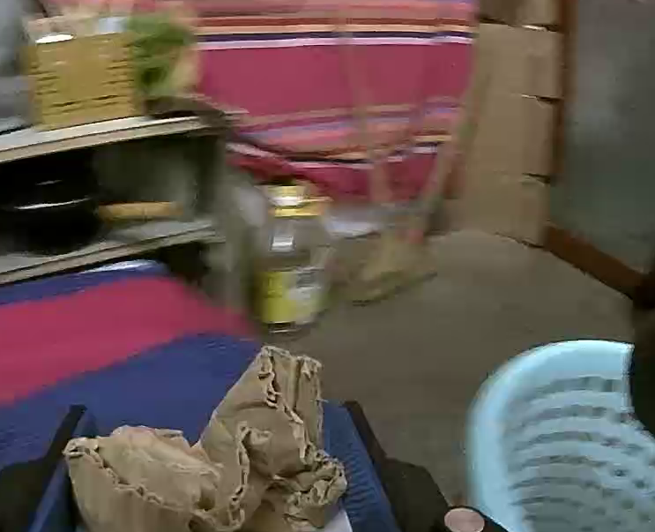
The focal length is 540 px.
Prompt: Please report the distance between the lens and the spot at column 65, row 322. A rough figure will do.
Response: 0.4 m

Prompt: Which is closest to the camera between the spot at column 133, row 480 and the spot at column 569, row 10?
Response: the spot at column 133, row 480

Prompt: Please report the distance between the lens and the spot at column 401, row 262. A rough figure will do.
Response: 1.5 m

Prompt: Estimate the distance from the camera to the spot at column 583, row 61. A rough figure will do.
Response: 1.4 m

